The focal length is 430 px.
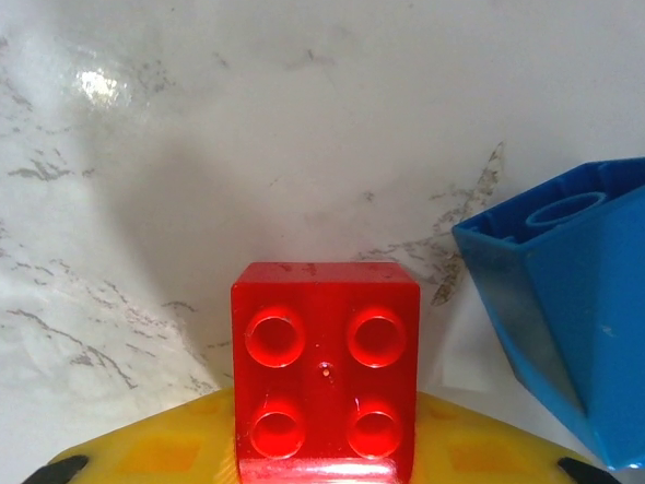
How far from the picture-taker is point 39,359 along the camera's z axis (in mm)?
93

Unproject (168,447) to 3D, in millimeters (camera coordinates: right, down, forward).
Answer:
(-26, 34, 71)

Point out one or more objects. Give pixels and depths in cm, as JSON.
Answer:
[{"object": "blue lego", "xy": [585, 344], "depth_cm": 6.1}, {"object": "red lego", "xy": [326, 372], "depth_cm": 7.3}]

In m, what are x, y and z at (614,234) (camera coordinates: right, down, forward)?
(0.040, -0.001, 0.059)

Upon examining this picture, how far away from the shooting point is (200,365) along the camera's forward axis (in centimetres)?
9.4

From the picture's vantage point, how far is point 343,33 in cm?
8.6

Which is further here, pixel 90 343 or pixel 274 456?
pixel 90 343

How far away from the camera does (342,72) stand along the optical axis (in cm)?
8.7

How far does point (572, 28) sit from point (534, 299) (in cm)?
6.0

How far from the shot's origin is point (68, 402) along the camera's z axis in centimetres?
9.5

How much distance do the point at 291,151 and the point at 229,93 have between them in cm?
1.7

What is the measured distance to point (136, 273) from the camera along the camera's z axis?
0.091 metres

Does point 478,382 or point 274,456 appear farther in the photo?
point 478,382

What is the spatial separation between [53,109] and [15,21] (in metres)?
0.018

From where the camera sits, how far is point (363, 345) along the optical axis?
2.82 inches

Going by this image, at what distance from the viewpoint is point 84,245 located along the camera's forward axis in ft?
0.297

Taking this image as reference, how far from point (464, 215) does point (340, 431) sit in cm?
4.9
